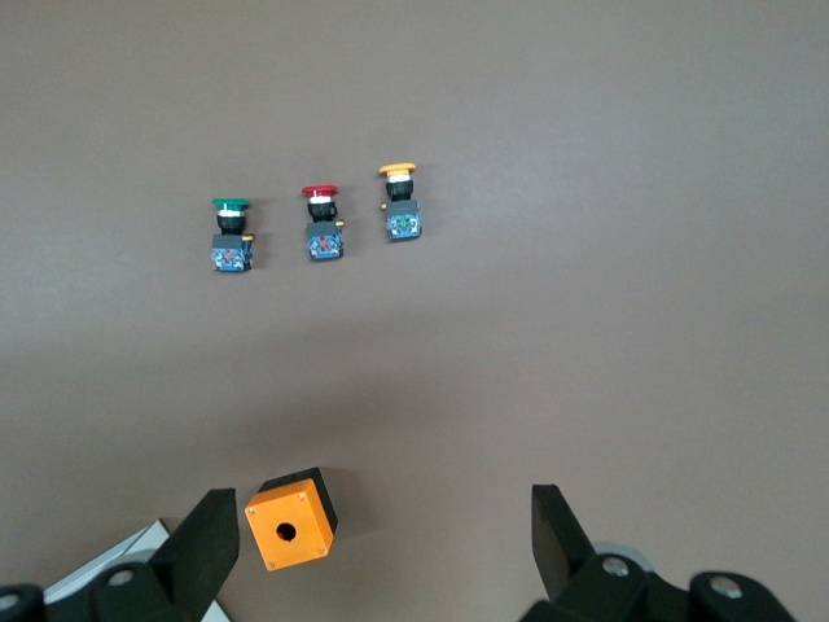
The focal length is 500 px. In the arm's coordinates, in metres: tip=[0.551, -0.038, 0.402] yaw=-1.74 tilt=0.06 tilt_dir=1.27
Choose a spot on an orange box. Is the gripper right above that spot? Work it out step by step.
Orange box: pixel (294, 520)
Going straight down, the gripper lands at: (427, 326)
Error right in the picture: about -0.143 m
Error up in the picture: about -0.202 m
Picture right, in the arm's axes = (cos(yaw), sin(yaw)) = (cos(-1.74), sin(-1.74)) = (-0.168, -0.986)
Picture up, in the arm's axes = (-sin(yaw), cos(yaw)) = (0.986, -0.168)
Move = error right * picture right + error up * picture up = -0.143 * (-0.168, -0.986) + (-0.202) * (0.986, -0.168) = (-0.175, 0.175) m
Target = tip + move = (0.551, -0.038) + (-0.175, 0.175) = (0.376, 0.137) m
Length of the move = sqrt((-0.175)^2 + 0.175^2) = 0.247 m
Lined up (within 0.02 m)? 0.247 >= 0.02, so no
